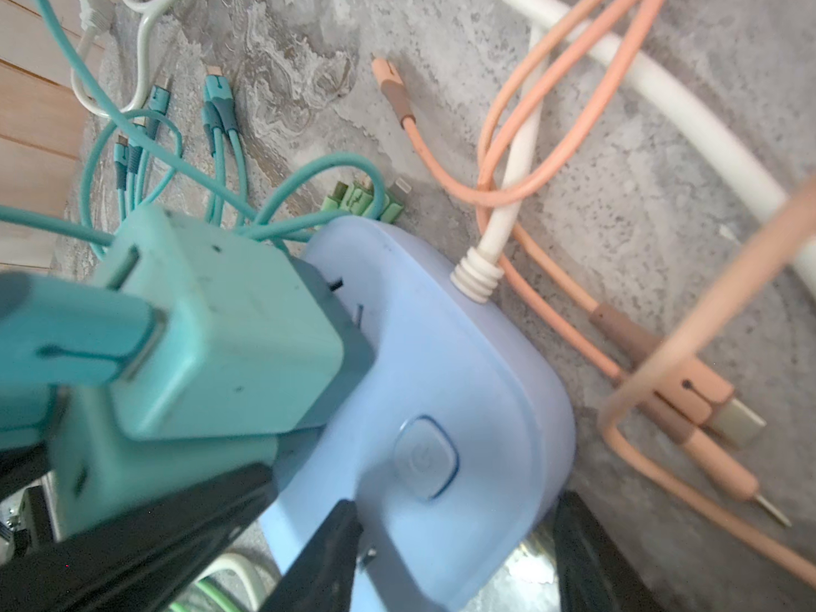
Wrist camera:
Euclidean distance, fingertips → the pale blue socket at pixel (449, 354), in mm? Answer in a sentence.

The distance separating the pale blue socket at pixel (449, 354) from the fingertips is 41 millimetres.

